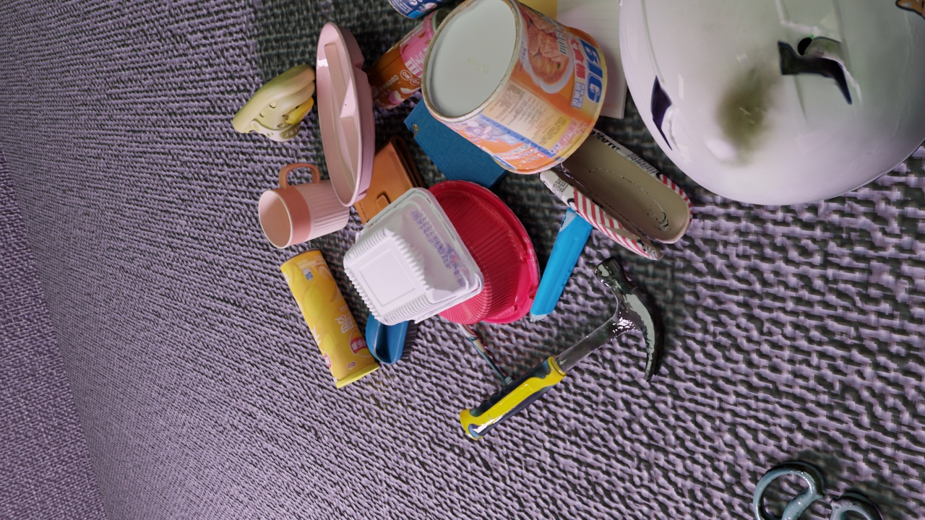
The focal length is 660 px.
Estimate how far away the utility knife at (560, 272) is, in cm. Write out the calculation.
Edge pixels: (576, 212), (534, 321)
True size parallel to the image plane ≈ 12.9 cm
Size in the image = √((576 - 534)² + (321 - 212)²) = 117 px
Depth = focal length × true size / size in the image = 660 × 12.9 / 117 = 72.8 cm
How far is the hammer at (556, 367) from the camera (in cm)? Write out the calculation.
Edge pixels: (623, 269), (467, 436)
True size parallel to the image plane ≈ 26.5 cm
Size in the image = √((623 - 467)² + (436 - 269)²) = 229 px
Depth = focal length × true size / size in the image = 660 × 26.5 / 229 = 76.4 cm
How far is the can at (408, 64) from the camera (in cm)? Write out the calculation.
Edge pixels: (369, 82), (450, 10)
True size parallel to the image plane ≈ 12.8 cm
Size in the image = √((450 - 369)² + (82 - 10)²) = 108 px
Depth = focal length × true size / size in the image = 660 × 12.8 / 108 = 78.2 cm
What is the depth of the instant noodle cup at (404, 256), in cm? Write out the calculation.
Edge pixels: (382, 209), (447, 310)
True size parallel to the image plane ≈ 13.7 cm
Size in the image = √((447 - 382)² + (310 - 209)²) = 120 px
Depth = focal length × true size / size in the image = 660 × 13.7 / 120 = 75.3 cm
